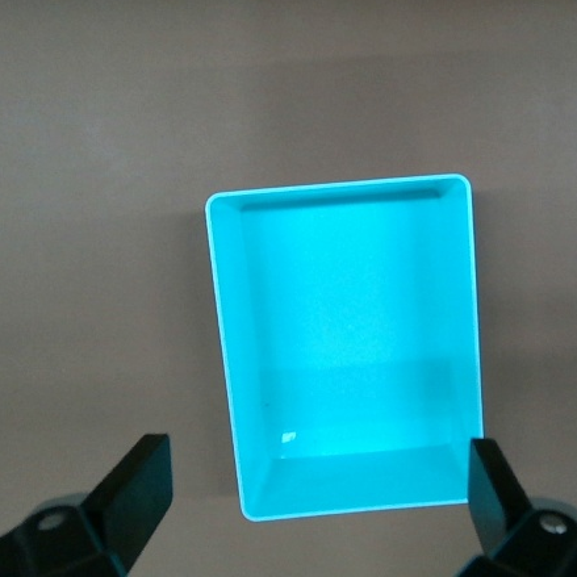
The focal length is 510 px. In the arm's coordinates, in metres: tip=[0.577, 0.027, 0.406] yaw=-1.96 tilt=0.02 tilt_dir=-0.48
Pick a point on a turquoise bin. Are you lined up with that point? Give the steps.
Turquoise bin: at (347, 301)
Where the gripper would land: (344, 282)
Gap right in the image ~ 0.003 m
Gap up in the image ~ -0.021 m
Image right, in the arm's axes = (cos(yaw), sin(yaw)) = (cos(-1.96), sin(-1.96)) = (-0.379, -0.925)
Image up, in the arm's axes = (-sin(yaw), cos(yaw)) = (0.925, -0.379)
Move = gap right * image right + gap up * image up = 0.003 * (-0.379, -0.925) + (-0.021) * (0.925, -0.379) = (-0.021, 0.005) m
Target = tip + move = (0.577, 0.027) + (-0.021, 0.005) = (0.556, 0.032) m
Distance to move = sqrt((-0.021)**2 + 0.005**2) = 0.022 m
Lined up (within 0.02 m)? 0.022 >= 0.02, so no
